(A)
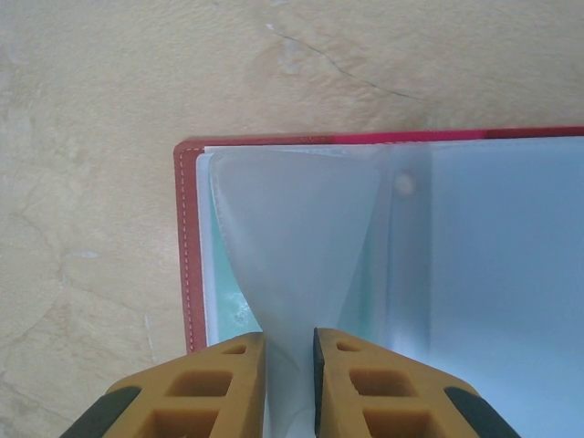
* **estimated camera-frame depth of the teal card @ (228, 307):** 131 millimetres
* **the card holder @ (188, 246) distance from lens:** 139 millimetres
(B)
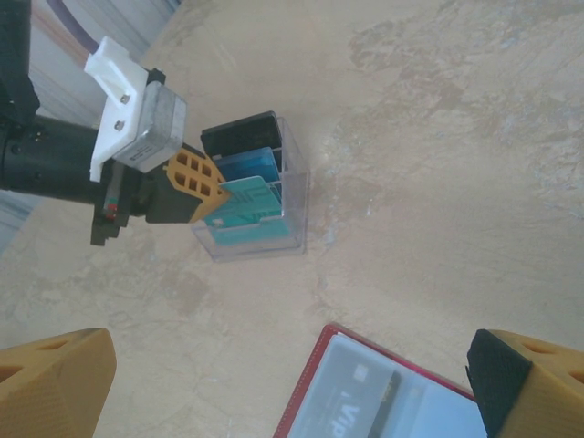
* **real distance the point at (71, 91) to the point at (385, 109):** 600 millimetres
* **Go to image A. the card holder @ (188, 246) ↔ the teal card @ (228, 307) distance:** 28 millimetres
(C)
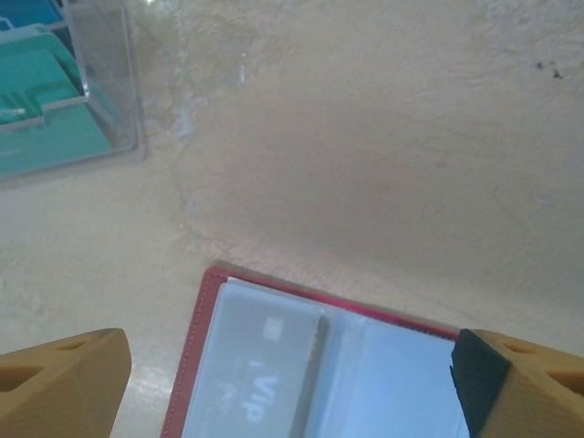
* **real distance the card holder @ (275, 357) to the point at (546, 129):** 181 millimetres
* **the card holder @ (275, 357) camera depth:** 180 millimetres
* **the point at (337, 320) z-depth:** 180 millimetres
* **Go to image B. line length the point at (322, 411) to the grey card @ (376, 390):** 44 millimetres
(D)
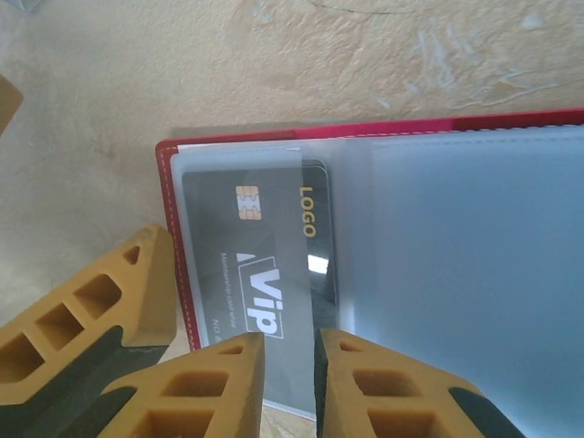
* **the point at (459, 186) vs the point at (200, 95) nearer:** the point at (459, 186)
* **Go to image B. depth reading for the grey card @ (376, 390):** 255 millimetres
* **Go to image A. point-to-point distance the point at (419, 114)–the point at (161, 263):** 110 millimetres
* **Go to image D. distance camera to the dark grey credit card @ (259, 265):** 120 millimetres
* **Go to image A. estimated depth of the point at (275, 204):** 112 millimetres
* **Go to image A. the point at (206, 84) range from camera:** 125 millimetres
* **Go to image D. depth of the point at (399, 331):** 100 millimetres
